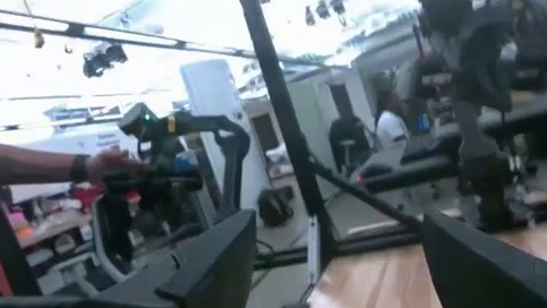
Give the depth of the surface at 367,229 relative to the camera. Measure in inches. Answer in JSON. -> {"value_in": 35.6}
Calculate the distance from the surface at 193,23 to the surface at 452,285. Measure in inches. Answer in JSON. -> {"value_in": 183.8}
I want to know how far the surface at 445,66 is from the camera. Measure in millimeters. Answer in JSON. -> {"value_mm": 486}
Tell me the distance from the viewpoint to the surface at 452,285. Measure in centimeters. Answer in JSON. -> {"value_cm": 8.5}
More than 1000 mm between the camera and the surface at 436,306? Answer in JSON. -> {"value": false}
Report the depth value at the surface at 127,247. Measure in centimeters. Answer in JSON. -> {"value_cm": 282.2}
